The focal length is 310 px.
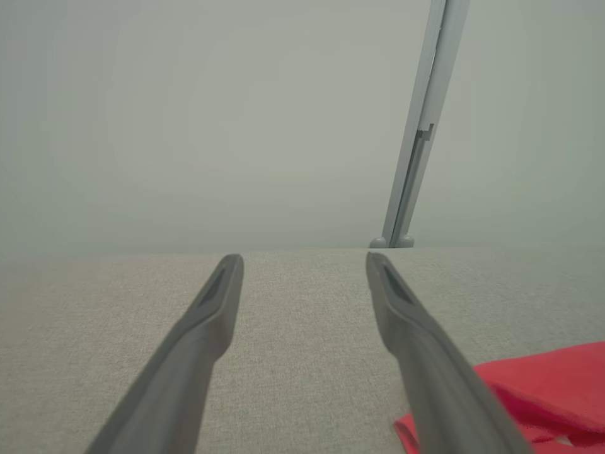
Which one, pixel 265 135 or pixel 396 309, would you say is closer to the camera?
pixel 396 309

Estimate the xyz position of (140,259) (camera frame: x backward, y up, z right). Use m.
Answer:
(-0.368, -0.039, -0.194)

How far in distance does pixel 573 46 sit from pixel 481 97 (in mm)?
219

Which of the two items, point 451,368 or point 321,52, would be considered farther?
point 321,52

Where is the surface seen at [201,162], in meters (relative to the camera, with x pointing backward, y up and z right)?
(-0.593, 0.122, -0.191)

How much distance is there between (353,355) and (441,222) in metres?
0.613

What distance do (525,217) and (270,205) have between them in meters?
0.665

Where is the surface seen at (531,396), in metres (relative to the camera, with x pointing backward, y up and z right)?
(-0.196, -0.116, 0.158)

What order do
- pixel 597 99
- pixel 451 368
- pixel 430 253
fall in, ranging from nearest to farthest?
pixel 451 368 < pixel 430 253 < pixel 597 99

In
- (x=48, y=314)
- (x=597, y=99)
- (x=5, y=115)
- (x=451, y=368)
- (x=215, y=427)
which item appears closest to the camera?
(x=451, y=368)

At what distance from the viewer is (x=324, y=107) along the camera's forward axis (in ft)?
1.936

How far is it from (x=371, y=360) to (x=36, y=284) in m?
0.343

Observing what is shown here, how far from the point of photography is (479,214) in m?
0.759

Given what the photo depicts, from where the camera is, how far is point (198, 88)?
1.774 feet

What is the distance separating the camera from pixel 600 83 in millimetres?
649

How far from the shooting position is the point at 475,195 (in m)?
0.732

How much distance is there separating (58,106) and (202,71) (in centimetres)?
24.4

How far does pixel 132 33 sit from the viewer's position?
0.490 metres

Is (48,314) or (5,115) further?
(5,115)

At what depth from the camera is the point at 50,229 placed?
59.3 cm

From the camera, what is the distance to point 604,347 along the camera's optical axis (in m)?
0.239

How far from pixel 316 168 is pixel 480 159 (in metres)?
0.384

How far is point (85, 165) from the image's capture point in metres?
0.558
